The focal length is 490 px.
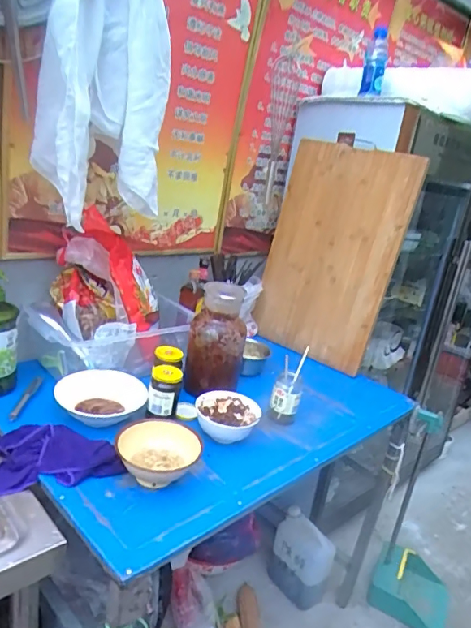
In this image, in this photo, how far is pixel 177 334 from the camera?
4.118 ft

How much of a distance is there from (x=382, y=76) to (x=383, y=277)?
61.5 cm

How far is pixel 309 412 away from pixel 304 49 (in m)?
1.115

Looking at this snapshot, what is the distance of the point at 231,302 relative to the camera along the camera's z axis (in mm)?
1123

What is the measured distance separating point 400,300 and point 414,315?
8.1 centimetres

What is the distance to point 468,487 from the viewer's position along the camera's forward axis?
2312 millimetres

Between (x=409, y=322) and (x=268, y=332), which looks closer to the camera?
(x=268, y=332)

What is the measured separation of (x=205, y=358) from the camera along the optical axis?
3.883 ft

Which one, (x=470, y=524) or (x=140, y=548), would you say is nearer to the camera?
(x=140, y=548)

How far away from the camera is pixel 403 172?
1.350 metres

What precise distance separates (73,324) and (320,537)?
0.987 m

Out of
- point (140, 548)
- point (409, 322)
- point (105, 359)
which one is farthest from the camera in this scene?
point (409, 322)

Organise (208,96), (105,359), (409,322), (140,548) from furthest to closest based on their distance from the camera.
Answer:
(409,322) > (208,96) > (105,359) > (140,548)

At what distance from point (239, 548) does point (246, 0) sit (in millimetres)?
1610

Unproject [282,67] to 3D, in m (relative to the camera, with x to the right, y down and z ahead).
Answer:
(0.136, -0.717, 1.421)

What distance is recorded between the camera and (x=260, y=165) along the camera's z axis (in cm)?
158.0

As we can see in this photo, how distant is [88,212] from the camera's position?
3.807ft

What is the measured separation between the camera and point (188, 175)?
1.428 meters

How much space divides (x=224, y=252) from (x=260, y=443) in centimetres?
71.9

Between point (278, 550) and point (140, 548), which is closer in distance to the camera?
point (140, 548)

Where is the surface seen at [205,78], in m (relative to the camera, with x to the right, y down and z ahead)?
(-0.081, -0.645, 1.337)

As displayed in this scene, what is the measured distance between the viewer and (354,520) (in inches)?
74.96

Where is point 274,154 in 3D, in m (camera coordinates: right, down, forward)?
(0.121, -0.500, 1.531)
